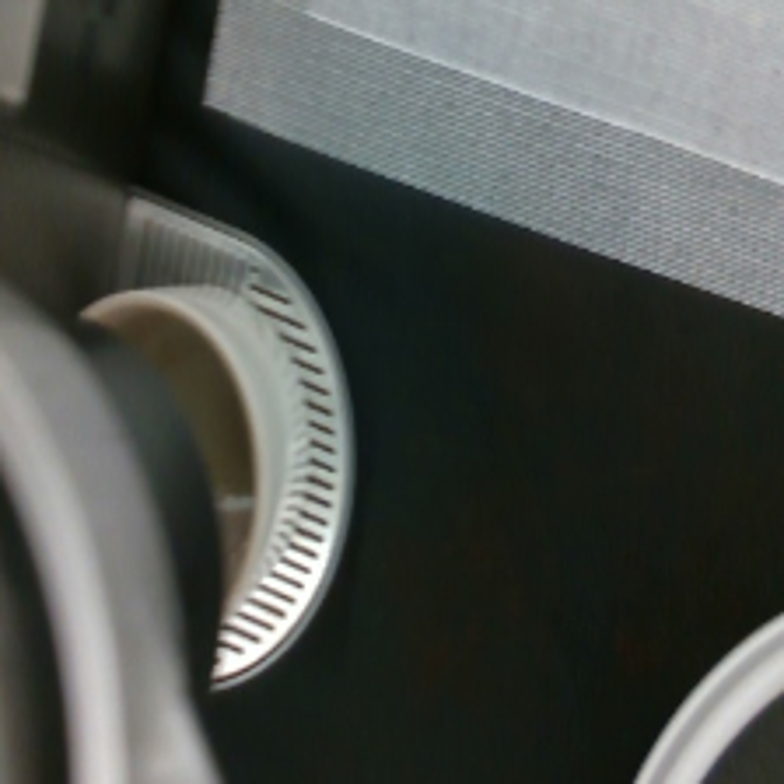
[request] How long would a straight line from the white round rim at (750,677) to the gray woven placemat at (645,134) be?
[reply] 7.1 inches.
